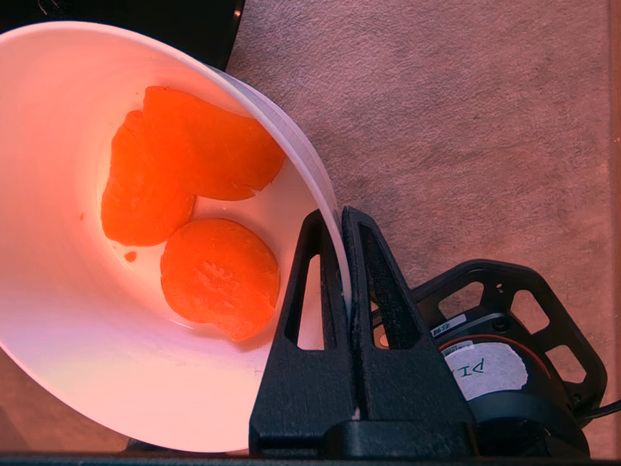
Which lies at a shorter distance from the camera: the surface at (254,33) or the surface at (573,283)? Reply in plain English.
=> The surface at (254,33), I think.
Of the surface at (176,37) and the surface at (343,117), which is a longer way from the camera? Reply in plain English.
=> That's the surface at (343,117).
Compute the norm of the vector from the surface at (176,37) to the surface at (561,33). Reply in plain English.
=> About 641 millimeters apart.
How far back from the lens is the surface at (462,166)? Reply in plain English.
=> Maybe 759 millimeters.
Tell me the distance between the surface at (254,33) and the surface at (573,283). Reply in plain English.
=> I get 768 millimeters.
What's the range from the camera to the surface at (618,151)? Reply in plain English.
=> 727 millimeters, roughly.
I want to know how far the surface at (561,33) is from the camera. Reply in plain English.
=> It's 666 millimeters away.
